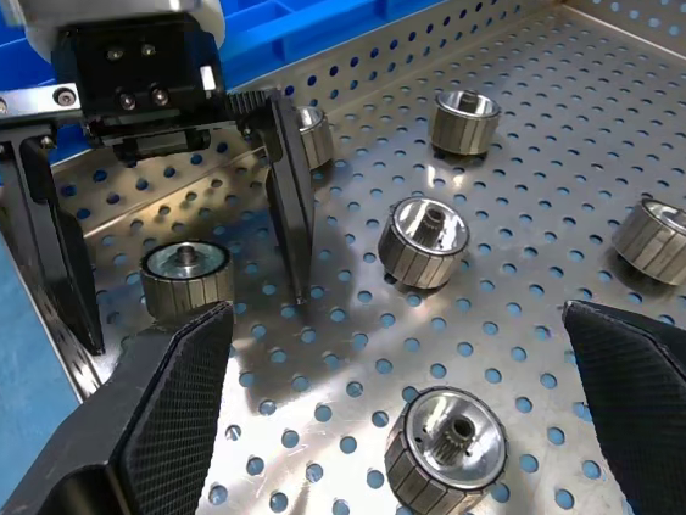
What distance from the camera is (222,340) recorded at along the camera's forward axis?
0.09 meters

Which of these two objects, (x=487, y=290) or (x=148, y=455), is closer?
(x=148, y=455)

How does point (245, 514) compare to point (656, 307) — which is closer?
point (245, 514)

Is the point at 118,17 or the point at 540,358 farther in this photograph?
the point at 540,358

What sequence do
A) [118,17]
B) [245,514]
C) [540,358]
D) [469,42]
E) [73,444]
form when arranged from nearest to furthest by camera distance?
[73,444] < [118,17] < [245,514] < [540,358] < [469,42]

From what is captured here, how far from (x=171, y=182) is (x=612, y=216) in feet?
0.73

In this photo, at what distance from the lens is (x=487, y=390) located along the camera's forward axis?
0.18 metres

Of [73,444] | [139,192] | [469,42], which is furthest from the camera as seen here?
[469,42]

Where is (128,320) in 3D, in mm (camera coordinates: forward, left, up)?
(202, 91, -27)

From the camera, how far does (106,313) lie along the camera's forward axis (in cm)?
20.3

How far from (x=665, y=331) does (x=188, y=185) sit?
8.86 inches

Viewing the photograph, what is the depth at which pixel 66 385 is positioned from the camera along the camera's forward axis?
0.593 ft

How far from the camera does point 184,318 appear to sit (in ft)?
0.27

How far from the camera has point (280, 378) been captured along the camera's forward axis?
186 mm

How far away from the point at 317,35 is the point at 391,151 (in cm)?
7.3

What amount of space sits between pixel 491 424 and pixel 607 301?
9.3cm

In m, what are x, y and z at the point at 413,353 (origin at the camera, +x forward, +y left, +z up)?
(0.193, -0.029, -0.039)

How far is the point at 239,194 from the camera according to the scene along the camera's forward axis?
24.7 centimetres

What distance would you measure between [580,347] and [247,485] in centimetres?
12.1

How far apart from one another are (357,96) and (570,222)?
0.14 m

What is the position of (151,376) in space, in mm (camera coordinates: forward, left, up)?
(66, 26, -17)

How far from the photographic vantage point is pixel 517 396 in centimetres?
18.1

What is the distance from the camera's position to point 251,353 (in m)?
0.19
